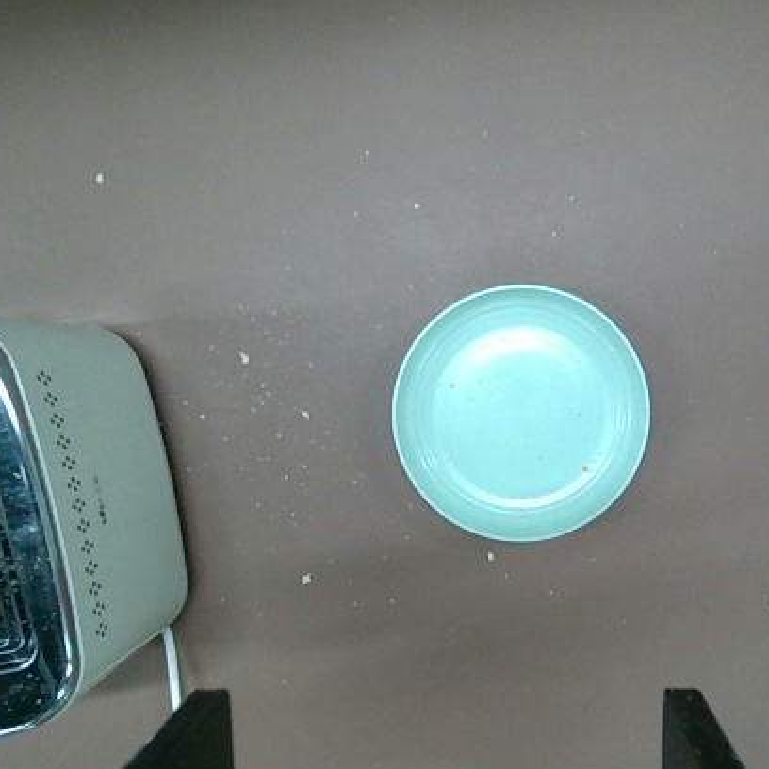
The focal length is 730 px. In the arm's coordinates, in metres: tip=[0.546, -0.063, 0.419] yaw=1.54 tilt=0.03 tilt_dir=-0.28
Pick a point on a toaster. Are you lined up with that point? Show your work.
Toaster: pixel (34, 524)
Spot straight below the gripper: (487, 444)
Offset right in the picture ≈ -0.253 m
Offset up in the picture ≈ -0.016 m
Picture right, in the arm's axes = (cos(yaw), sin(yaw)) = (cos(1.54), sin(1.54)) = (0.031, 1.000)
Picture up, in the arm's axes = (-sin(yaw), cos(yaw)) = (-1.000, 0.031)
Move = offset right * picture right + offset up * picture up = -0.253 * (0.031, 1.000) + (-0.016) * (-1.000, 0.031) = (0.008, -0.253) m
Target = tip + move = (0.546, -0.063) + (0.008, -0.253) = (0.554, -0.316) m
Distance to move = sqrt(0.008^2 + (-0.253)^2) = 0.253 m
Lined up (within 0.02 m)? 0.253 >= 0.02, so no
